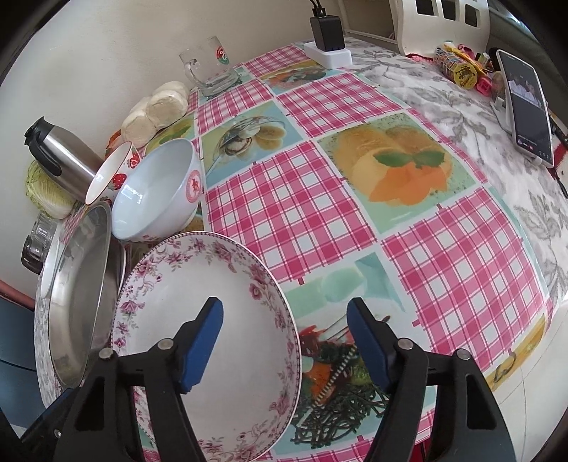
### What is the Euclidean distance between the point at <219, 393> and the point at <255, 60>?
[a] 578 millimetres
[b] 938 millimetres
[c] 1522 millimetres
a

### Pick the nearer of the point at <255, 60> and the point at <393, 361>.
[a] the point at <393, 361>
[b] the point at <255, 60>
a

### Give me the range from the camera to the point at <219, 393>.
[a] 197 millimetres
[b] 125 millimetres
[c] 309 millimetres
b

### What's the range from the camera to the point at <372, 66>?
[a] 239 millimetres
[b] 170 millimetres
a

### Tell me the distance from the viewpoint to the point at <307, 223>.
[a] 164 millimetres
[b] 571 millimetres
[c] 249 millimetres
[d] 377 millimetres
a

